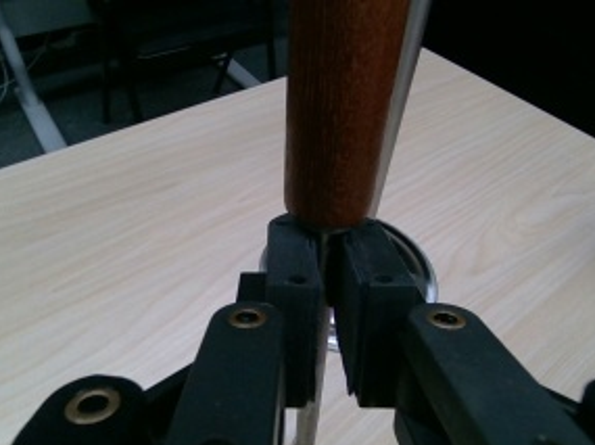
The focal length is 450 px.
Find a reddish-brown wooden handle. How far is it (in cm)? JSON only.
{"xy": [347, 32], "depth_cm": 7.3}
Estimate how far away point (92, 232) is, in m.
0.401
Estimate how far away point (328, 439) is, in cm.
29.4
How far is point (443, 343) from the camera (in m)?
0.069
